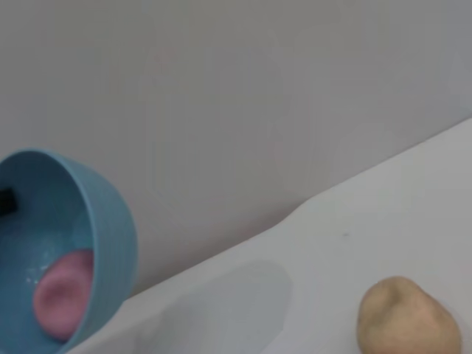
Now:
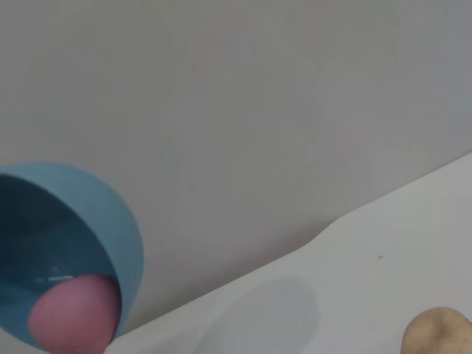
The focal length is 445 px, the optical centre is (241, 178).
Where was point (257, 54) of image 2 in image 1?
[230, 36]
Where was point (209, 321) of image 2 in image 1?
[182, 299]
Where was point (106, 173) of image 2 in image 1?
[81, 154]
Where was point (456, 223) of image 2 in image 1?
[417, 202]
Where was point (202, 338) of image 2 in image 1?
[175, 315]
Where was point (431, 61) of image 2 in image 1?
[398, 47]
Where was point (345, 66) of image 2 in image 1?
[316, 50]
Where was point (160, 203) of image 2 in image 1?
[135, 184]
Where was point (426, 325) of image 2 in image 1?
[382, 293]
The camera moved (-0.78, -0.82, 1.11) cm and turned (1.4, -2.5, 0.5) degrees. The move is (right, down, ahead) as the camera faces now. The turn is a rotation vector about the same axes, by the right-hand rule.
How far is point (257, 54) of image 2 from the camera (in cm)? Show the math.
Match in image 1: (230, 36)
Lens distortion: small
Corrected for the turn = (230, 36) rotated by (-1.4, 2.5, -0.5) degrees = (248, 48)
Disparity in x = 248 - 257 = -9 px, too small to triangulate
Estimated depth ≈ 41.9 cm
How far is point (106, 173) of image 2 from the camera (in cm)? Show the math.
Match in image 1: (81, 154)
Lens distortion: small
Corrected for the turn = (81, 154) rotated by (-1.4, 2.5, -0.5) degrees = (103, 166)
Disparity in y = 166 - 173 = -7 px, too small to triangulate
Estimated depth ≈ 51.1 cm
